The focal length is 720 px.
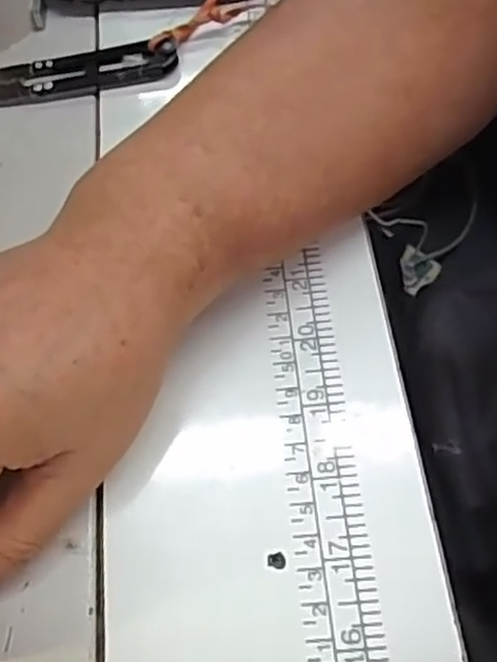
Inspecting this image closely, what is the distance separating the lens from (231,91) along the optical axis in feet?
0.816

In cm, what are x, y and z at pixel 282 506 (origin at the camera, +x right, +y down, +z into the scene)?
(1.1, 5.7, 23.9)

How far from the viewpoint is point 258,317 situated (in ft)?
0.883

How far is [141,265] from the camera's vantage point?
0.727 feet

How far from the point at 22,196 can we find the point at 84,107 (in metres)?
0.053

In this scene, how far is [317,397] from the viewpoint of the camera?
25.4 centimetres

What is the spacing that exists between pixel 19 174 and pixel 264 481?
0.174 metres

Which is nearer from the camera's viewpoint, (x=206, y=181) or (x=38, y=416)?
(x=38, y=416)

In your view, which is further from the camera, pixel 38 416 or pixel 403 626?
pixel 403 626

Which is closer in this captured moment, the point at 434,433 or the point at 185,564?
the point at 185,564

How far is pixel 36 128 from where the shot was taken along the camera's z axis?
0.317 m

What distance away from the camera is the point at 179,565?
231mm

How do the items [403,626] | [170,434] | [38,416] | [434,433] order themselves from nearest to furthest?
[38,416]
[403,626]
[170,434]
[434,433]

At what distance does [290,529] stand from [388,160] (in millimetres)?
135

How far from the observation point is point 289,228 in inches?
9.85

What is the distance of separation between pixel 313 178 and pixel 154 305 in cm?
7.2

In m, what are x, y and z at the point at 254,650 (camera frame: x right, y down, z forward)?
(0.001, 0.095, 0.221)

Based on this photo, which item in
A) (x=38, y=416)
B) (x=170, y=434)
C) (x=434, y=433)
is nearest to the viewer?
(x=38, y=416)

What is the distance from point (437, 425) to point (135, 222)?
221 millimetres

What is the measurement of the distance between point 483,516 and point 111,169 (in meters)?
0.208

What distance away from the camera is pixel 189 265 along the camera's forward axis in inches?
9.01

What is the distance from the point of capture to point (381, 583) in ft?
0.748

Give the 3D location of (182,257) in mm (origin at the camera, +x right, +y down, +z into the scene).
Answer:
(-21, -24, 228)
